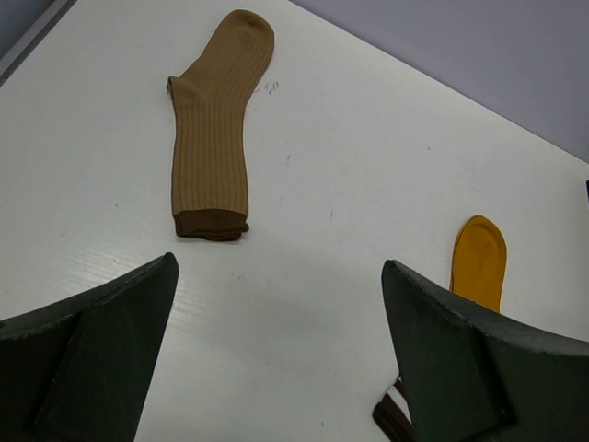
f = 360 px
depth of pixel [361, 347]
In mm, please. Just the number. 389
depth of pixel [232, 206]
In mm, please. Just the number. 380
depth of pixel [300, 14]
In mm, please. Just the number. 528
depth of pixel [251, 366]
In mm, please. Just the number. 346
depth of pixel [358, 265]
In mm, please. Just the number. 421
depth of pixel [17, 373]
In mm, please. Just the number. 64
